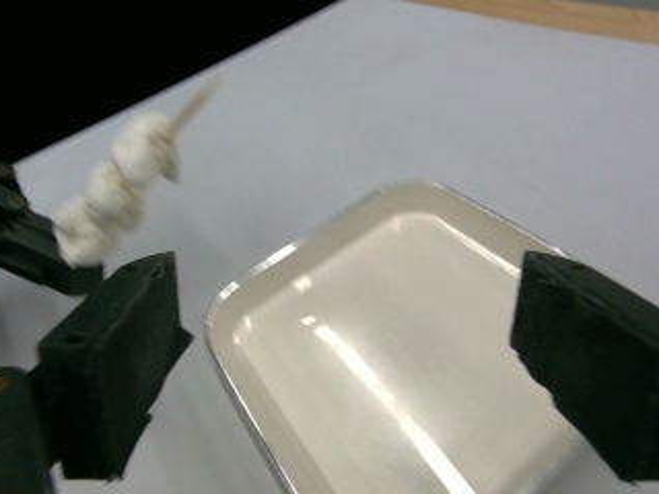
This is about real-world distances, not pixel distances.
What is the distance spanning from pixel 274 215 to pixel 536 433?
0.190m

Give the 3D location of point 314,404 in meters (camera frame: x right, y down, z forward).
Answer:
(-0.007, 0.068, 0.193)

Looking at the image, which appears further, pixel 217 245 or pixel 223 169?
pixel 223 169

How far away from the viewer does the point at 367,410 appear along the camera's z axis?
187 millimetres

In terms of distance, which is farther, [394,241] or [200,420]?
[394,241]

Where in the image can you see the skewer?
(192, 101)

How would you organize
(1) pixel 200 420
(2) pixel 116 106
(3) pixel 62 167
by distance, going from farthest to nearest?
(2) pixel 116 106, (3) pixel 62 167, (1) pixel 200 420

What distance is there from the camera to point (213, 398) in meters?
0.208

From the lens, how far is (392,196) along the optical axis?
258mm

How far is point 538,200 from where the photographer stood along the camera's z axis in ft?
0.825

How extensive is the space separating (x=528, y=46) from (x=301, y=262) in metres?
0.280

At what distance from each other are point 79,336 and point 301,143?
0.299 meters

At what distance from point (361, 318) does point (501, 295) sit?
66 mm

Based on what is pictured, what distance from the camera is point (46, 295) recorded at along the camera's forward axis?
287mm

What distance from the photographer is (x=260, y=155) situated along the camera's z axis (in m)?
0.348

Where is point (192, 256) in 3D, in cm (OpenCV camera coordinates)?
(-8.8, 0.6, 28.2)

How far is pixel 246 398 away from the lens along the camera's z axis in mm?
196

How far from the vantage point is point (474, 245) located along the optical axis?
236 mm
